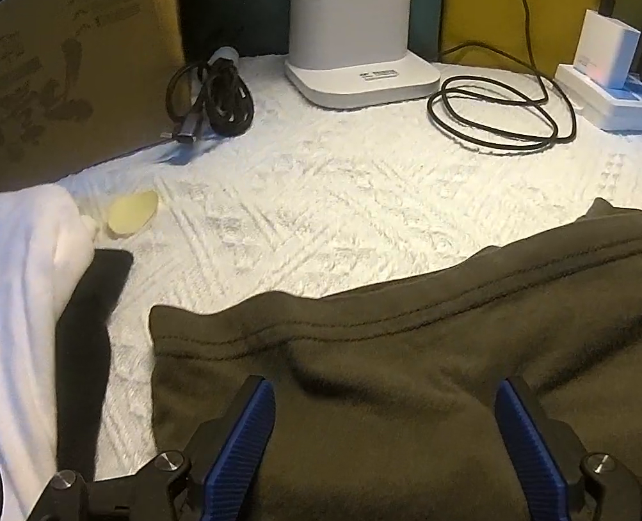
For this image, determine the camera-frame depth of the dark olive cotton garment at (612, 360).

11.0 centimetres

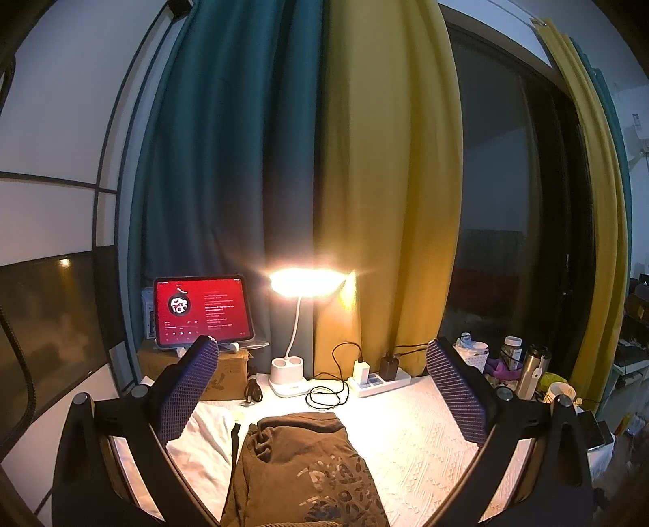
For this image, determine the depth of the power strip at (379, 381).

65.3 centimetres

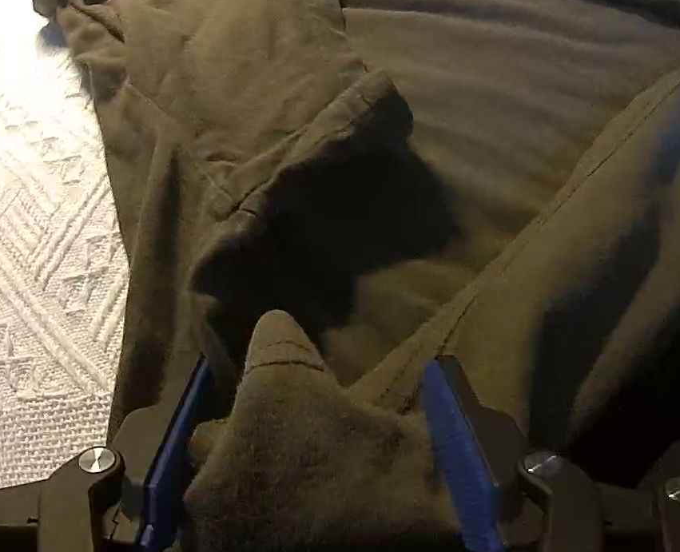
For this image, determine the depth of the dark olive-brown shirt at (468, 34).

22.8 centimetres

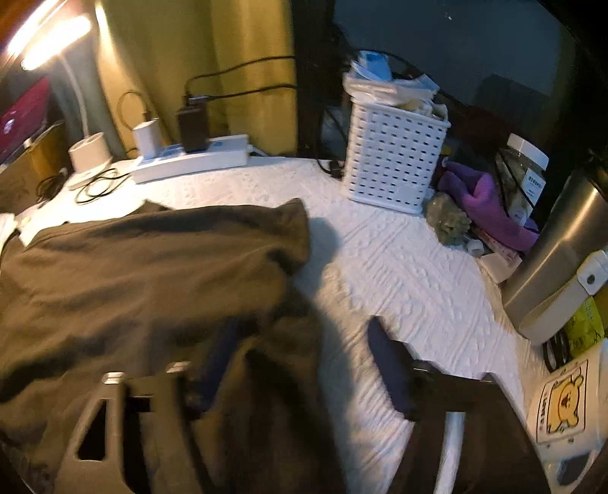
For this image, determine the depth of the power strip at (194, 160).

28.0 centimetres

